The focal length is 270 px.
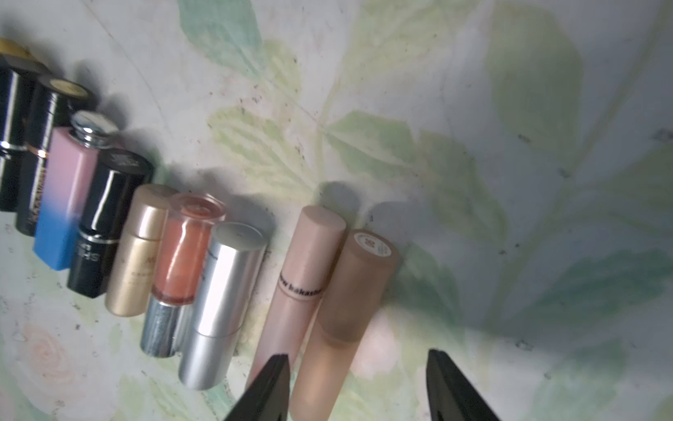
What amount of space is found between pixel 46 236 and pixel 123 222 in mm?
44

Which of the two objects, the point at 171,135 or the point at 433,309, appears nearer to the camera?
the point at 433,309

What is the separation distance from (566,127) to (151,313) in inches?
7.27

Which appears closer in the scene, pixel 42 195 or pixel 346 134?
pixel 346 134

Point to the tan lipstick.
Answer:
[347,318]

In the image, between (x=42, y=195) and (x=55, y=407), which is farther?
(x=55, y=407)

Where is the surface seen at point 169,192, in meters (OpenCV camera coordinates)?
(-0.079, -0.008, 0.137)

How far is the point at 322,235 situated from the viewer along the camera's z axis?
0.101 m

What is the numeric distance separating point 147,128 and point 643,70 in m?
0.193

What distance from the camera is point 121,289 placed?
0.144 meters

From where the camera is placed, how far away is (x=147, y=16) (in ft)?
0.414

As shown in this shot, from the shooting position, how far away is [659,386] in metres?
0.090

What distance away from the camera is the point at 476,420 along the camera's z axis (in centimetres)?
6.3

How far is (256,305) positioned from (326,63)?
110 millimetres

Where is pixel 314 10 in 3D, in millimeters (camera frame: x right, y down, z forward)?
(-8, -70, 103)

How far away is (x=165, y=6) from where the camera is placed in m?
0.122

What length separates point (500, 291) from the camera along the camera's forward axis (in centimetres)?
10.1

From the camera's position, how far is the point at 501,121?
0.090 meters
